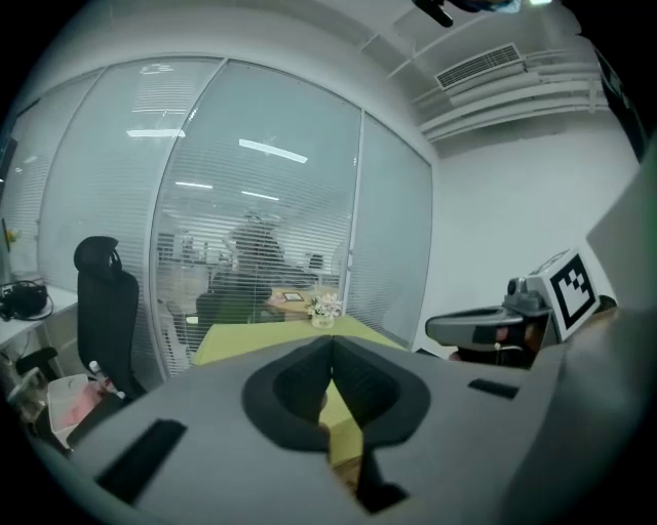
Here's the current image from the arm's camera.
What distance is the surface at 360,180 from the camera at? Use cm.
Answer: 95.3 cm
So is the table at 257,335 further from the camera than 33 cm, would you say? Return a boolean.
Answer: true
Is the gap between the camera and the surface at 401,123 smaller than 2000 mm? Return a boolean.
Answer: true
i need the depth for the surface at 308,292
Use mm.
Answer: 858 mm
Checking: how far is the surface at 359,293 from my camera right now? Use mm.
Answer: 1012 mm
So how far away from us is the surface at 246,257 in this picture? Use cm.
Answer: 69.0 cm
